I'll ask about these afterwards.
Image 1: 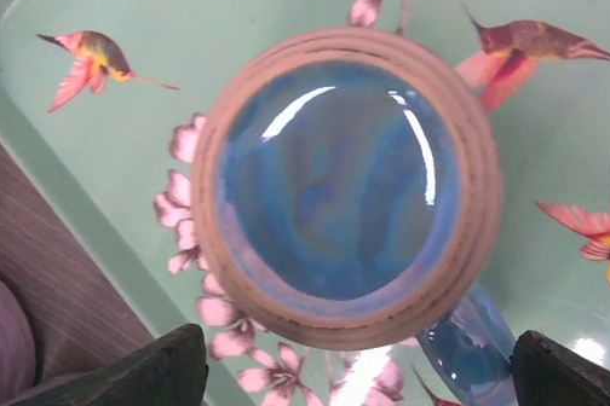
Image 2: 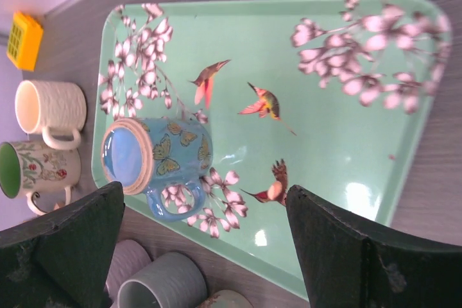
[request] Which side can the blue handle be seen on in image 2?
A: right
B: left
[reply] B
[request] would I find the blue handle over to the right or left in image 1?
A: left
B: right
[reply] B
